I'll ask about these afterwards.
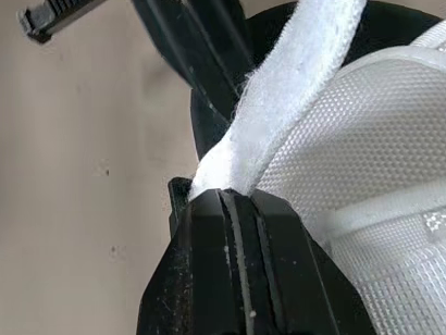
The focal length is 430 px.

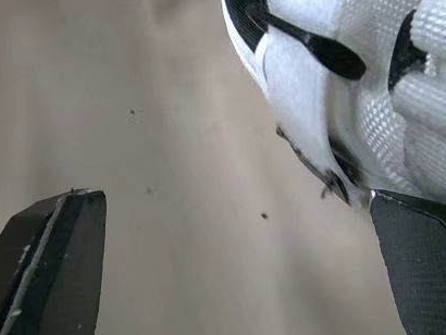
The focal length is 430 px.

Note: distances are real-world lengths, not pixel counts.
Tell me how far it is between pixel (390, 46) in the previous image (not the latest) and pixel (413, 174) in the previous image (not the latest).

Around 2 in

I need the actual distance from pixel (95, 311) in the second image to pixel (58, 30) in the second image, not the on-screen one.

Around 7 in

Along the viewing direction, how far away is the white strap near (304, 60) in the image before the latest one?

Around 3 in

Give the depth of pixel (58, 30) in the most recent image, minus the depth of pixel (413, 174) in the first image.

4 in

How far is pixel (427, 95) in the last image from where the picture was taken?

Around 3 in

